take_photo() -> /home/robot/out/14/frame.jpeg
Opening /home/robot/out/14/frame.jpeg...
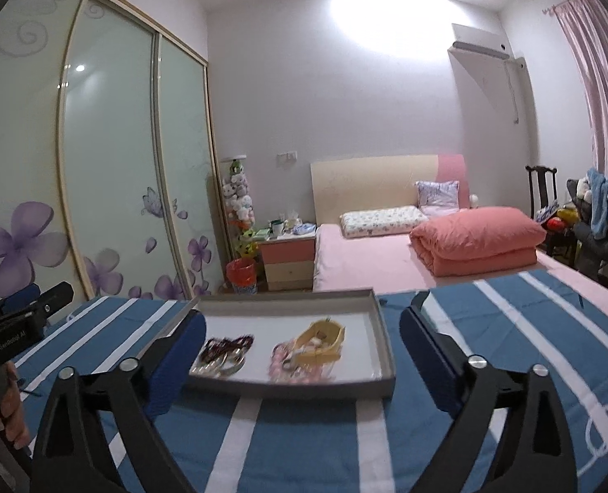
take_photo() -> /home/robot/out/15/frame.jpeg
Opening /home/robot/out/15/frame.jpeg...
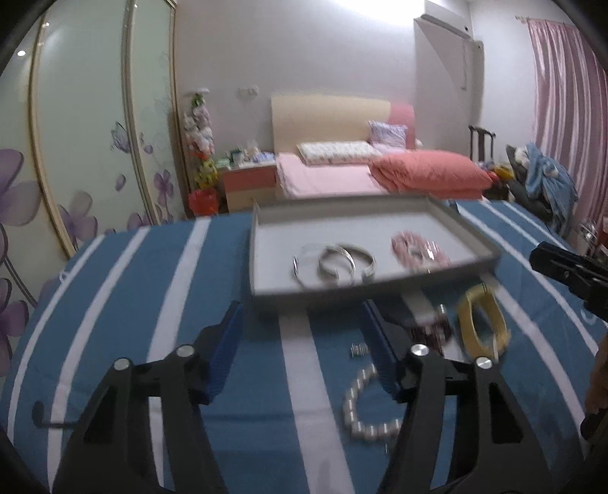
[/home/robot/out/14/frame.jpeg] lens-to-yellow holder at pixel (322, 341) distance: 0.33 meters
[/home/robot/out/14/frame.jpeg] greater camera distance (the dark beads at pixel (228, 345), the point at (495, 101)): the point at (495, 101)
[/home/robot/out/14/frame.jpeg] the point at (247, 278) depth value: 2.04 meters
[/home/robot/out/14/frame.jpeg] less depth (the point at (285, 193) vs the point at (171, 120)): the point at (171, 120)
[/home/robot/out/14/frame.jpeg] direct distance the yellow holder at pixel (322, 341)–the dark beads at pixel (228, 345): 0.13 meters
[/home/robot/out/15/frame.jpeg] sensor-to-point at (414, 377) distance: 0.06 meters
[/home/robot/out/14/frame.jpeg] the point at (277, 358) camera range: 0.30 meters
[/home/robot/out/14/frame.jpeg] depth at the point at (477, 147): 1.95 meters
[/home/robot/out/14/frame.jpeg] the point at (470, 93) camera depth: 1.80 meters
